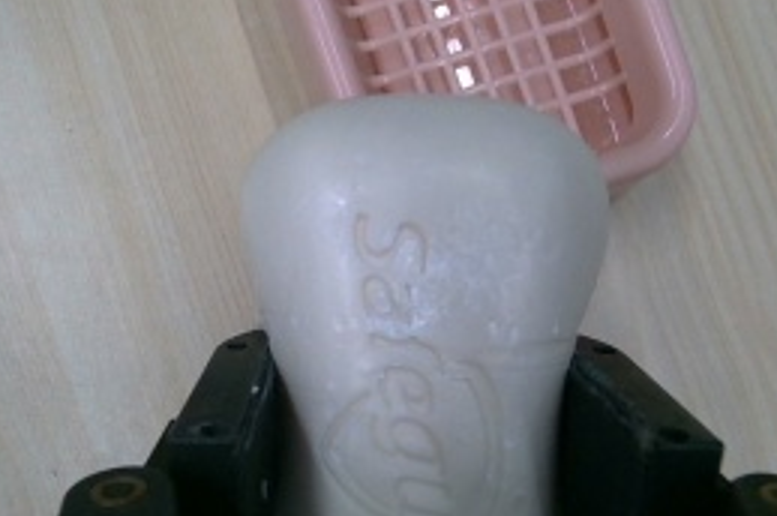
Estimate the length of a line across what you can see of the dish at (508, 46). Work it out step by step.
Real span ≈ 8.8 cm
Opposite edges: (325, 78), (691, 78)
Apparent span = 691 - 325 = 366 px
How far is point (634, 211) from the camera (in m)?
0.19
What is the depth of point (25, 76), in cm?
18.1
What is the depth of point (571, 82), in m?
0.17
